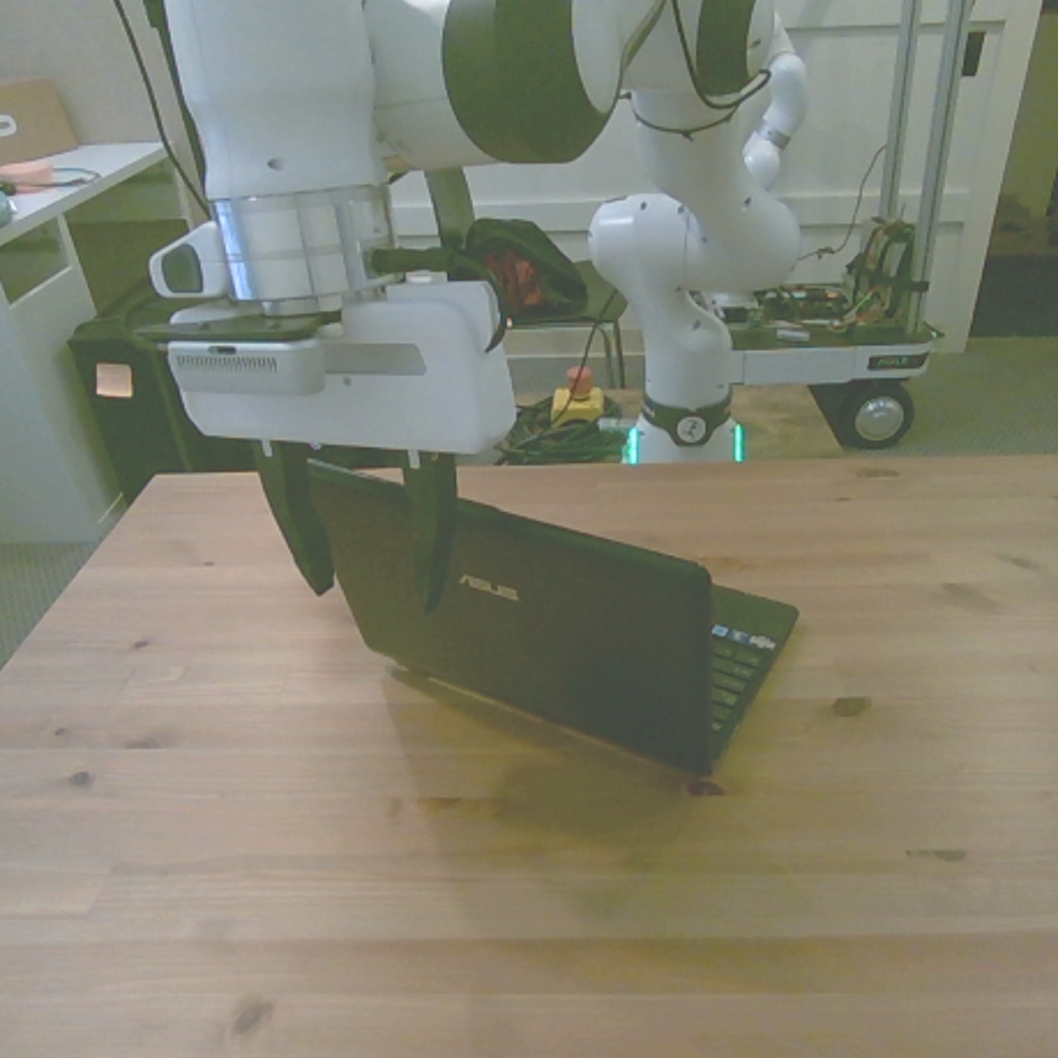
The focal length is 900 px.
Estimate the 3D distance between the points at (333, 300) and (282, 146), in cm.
7.0
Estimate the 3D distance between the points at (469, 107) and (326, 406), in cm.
16.0
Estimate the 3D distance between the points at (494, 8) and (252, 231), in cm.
14.5
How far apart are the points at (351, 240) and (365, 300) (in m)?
0.027
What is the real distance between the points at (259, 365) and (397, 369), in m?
0.088
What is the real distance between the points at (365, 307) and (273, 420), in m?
0.094
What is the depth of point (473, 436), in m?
0.423
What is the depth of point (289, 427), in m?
0.473
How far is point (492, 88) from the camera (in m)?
0.408
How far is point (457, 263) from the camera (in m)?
0.406
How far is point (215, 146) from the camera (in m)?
0.396
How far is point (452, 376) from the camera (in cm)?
41.4
